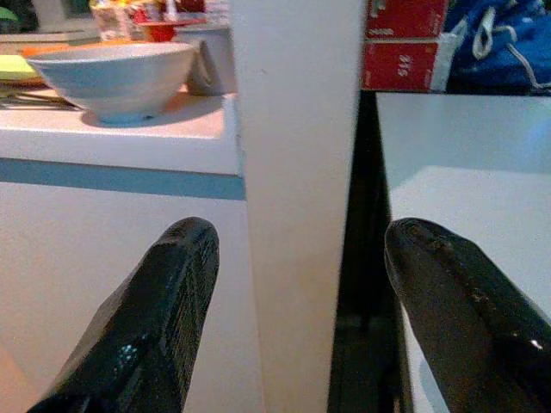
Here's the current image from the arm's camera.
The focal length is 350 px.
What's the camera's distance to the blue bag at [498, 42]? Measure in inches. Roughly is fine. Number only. 28
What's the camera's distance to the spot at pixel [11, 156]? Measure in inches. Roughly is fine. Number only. 15
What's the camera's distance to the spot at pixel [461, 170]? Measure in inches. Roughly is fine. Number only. 16
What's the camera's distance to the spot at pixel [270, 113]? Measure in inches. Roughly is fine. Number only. 12
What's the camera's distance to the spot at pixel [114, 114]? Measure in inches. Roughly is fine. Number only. 14
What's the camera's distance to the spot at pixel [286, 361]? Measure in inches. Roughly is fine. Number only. 19
